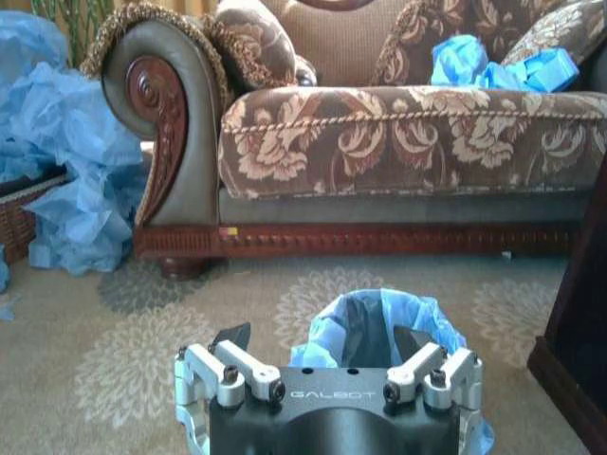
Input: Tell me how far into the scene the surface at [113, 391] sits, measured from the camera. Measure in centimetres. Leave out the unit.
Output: 71.6
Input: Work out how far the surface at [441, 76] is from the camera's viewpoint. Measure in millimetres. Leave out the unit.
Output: 1203
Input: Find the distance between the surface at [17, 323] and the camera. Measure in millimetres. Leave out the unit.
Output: 866
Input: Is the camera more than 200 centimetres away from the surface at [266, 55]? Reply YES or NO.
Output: NO.
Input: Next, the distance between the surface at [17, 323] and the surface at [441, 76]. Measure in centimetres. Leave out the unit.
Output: 152.7
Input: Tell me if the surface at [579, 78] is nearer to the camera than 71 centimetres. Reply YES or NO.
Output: NO.
